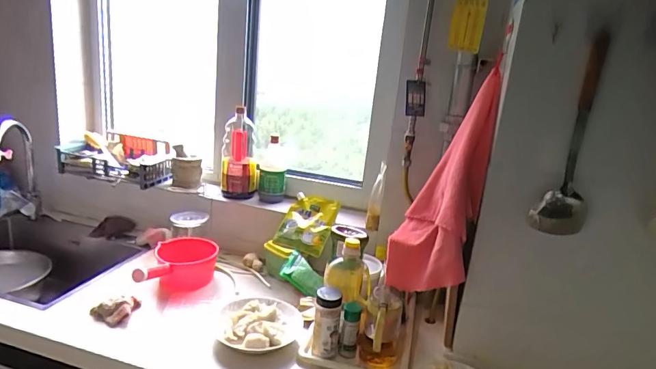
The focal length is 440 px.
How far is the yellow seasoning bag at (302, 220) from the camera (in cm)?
135.5
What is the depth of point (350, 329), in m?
0.959
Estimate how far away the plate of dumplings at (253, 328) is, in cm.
105.0
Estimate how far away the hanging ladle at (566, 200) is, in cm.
78.2
